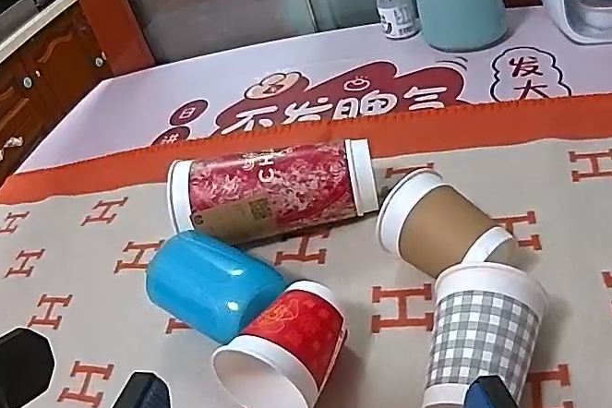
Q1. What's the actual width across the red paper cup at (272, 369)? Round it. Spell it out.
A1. Six centimetres.

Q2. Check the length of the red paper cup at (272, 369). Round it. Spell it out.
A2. Ten centimetres.

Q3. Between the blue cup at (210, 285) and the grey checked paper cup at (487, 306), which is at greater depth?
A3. The blue cup.

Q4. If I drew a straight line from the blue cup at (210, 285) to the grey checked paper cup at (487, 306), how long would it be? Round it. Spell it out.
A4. Twenty centimetres.

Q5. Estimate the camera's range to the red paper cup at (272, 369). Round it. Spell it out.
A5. Thirty-six centimetres.

